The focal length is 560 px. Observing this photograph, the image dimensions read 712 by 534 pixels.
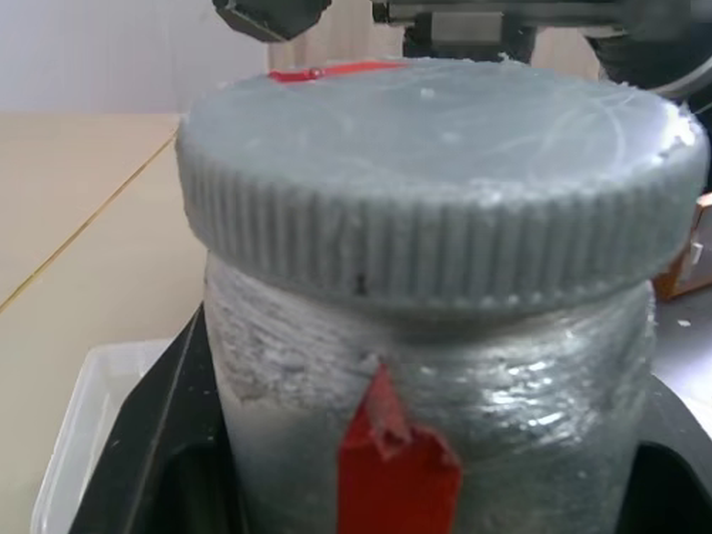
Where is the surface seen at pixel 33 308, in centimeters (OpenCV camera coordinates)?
(-19.4, 2.5, 32.7)

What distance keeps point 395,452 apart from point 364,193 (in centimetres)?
2.9

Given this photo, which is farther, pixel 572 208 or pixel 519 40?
pixel 519 40

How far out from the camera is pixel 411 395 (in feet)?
0.201

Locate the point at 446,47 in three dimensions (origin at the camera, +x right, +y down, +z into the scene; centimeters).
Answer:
(2.3, -5.5, 13.9)

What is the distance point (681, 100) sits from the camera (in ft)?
0.839

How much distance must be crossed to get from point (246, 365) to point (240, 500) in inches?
0.69

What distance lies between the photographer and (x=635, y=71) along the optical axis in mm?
254

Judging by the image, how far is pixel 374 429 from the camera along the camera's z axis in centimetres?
6.1

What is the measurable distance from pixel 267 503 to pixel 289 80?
5.1cm

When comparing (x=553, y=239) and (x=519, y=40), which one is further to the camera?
(x=519, y=40)

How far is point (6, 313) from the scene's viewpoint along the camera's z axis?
322 millimetres

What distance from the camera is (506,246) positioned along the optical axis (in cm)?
5.4

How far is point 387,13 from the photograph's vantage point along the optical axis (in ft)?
0.463

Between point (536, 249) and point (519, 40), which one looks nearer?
point (536, 249)

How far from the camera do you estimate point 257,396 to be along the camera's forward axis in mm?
61

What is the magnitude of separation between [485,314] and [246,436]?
29 millimetres

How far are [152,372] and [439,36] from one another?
0.110 m

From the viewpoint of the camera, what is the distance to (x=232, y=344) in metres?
0.061

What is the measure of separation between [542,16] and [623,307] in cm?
9.4

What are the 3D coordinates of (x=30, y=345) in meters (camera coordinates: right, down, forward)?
(-0.179, 0.044, 0.299)
